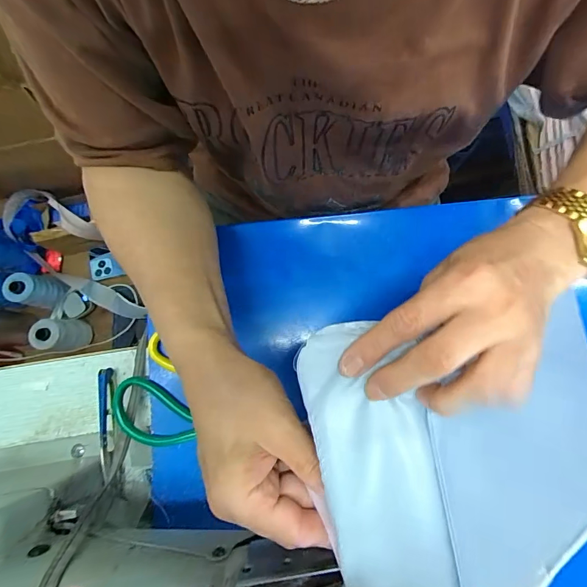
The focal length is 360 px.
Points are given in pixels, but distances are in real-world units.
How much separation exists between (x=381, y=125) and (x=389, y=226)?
0.165m

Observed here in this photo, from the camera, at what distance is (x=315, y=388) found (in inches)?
8.44

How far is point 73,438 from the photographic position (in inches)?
15.82

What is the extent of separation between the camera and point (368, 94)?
24.6 centimetres

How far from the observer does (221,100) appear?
268mm

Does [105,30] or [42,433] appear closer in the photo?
[105,30]

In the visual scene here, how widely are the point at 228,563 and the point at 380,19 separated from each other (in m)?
0.344

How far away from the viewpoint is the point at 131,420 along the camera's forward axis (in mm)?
386

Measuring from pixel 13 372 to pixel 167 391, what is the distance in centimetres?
17.6

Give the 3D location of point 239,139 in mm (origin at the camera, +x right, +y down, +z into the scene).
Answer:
(-48, -138, 320)

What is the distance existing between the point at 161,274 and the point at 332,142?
7.27 inches

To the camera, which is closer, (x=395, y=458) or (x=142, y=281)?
(x=395, y=458)

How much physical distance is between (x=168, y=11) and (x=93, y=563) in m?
0.343

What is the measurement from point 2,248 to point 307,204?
712 millimetres

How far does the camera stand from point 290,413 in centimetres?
22.4

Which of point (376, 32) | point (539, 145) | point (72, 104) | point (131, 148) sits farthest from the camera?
point (539, 145)

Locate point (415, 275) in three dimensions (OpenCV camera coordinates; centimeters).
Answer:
(14.4, -2.2, 41.4)

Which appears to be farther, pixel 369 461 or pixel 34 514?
pixel 34 514

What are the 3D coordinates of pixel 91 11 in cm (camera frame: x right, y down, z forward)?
(-11.3, -15.9, 20.4)

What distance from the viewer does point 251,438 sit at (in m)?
0.209

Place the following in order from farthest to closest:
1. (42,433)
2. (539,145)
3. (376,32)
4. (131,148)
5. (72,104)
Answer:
1. (539,145)
2. (42,433)
3. (131,148)
4. (72,104)
5. (376,32)

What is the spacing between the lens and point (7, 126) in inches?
22.21

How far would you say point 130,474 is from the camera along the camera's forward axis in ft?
1.301
